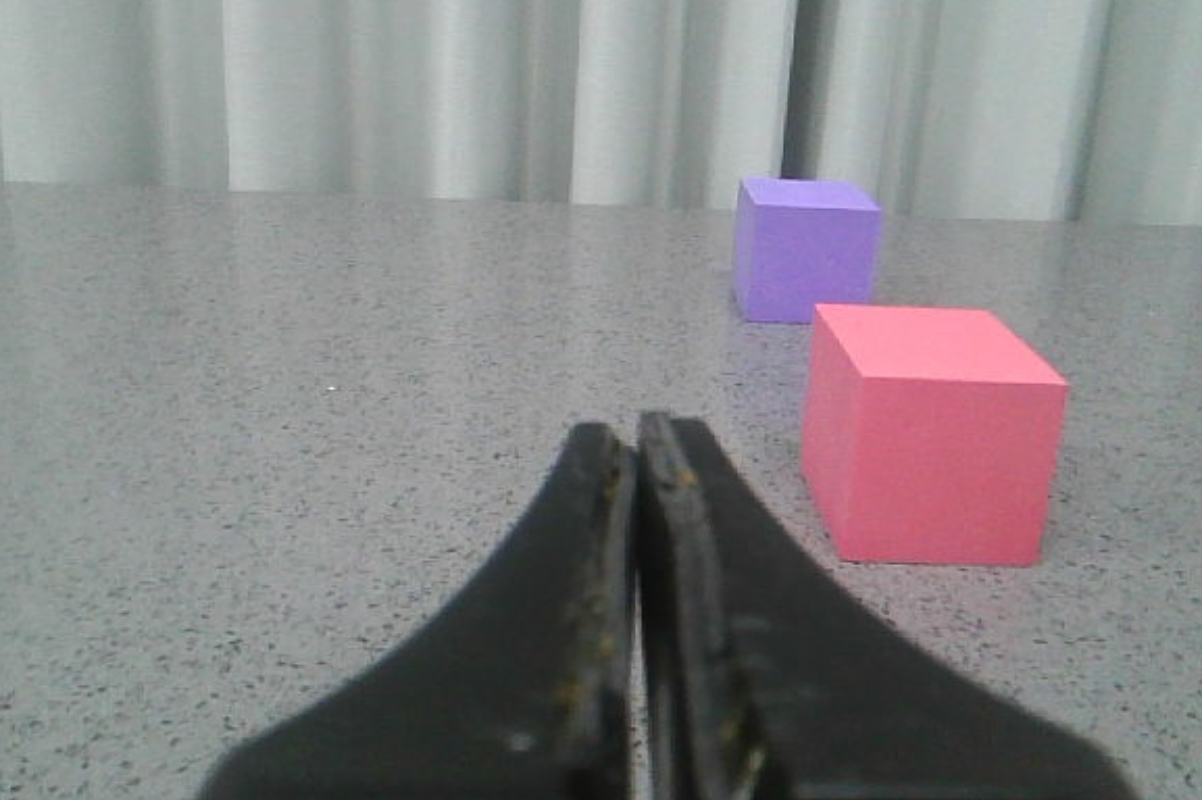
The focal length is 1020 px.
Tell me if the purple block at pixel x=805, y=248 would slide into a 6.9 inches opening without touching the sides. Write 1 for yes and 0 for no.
1
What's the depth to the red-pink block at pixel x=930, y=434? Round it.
approximately 12 inches
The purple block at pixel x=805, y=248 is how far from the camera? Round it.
approximately 19 inches
